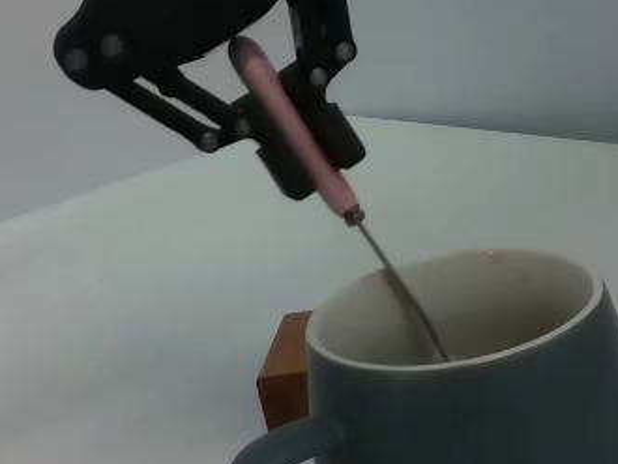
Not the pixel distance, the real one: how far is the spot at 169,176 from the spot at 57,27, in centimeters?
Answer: approx. 14 cm
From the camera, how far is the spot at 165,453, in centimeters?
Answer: approx. 45 cm
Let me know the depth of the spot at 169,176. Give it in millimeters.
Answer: approx. 902 mm
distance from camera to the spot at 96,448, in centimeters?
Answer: approx. 47 cm
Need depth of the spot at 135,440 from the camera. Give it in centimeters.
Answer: approx. 47 cm
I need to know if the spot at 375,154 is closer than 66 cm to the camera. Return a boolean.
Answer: false
